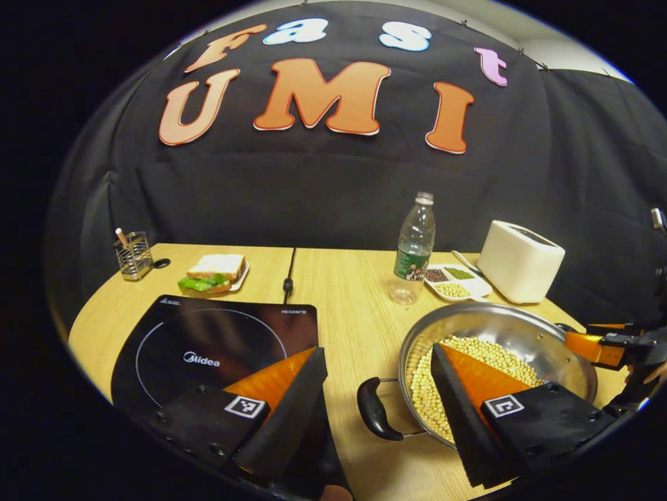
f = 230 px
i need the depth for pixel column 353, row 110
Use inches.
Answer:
20.4 in
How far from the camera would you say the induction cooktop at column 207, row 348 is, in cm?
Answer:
22.1 cm
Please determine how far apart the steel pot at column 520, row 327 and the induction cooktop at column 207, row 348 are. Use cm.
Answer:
44.5 cm
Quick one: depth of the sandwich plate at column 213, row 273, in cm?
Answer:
41.5 cm
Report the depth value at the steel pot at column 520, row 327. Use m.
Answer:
0.231 m
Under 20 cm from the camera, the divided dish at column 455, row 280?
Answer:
no
